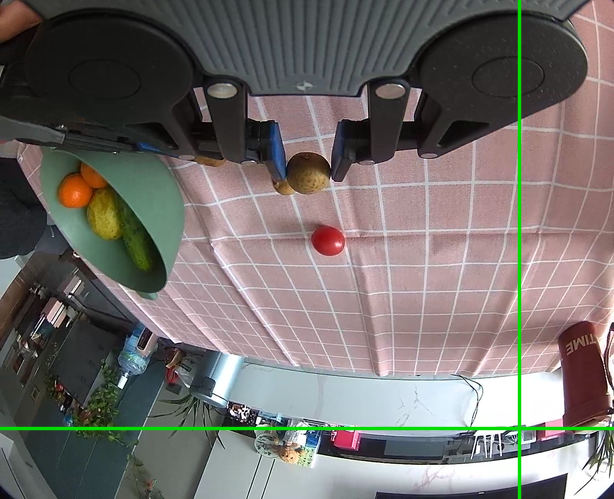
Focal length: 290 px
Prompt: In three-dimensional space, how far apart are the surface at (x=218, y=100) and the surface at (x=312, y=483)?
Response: My estimate is 76.1 in.

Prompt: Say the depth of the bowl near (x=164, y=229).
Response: The depth is 8.9 in.

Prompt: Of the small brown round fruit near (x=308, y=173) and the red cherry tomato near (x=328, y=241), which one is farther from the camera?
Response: The red cherry tomato is further.

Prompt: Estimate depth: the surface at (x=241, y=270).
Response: The depth is 13.6 in.

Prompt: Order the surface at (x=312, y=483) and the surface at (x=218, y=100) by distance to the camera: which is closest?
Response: The surface at (x=218, y=100), I think.

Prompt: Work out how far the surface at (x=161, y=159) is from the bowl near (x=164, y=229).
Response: Somewhere around 3.0 in.

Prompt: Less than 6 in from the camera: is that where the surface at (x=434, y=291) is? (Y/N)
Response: N

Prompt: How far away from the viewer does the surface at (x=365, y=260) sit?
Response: Depth: 10.9 in.

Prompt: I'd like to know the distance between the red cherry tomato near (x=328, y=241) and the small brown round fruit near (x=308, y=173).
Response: It comes to 4.6 in.

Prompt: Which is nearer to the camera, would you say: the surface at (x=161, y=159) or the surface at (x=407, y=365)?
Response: Should be the surface at (x=161, y=159).

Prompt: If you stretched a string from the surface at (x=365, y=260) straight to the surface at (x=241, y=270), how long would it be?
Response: About 6.1 in, straight-line.

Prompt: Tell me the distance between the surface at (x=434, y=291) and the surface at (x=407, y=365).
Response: Roughly 8.2 in in a straight line.

